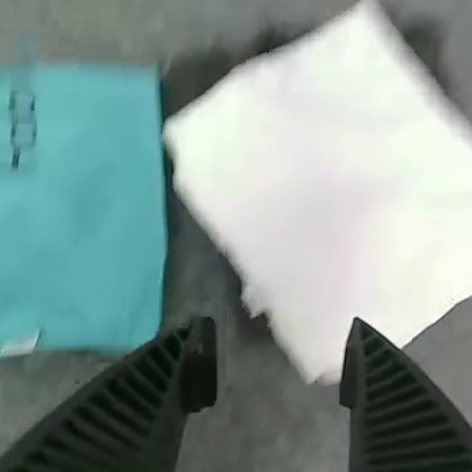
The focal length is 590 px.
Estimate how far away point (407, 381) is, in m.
0.108
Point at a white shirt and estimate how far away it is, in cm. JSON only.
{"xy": [350, 225], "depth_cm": 28.0}
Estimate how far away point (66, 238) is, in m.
0.282
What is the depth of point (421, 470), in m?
0.086
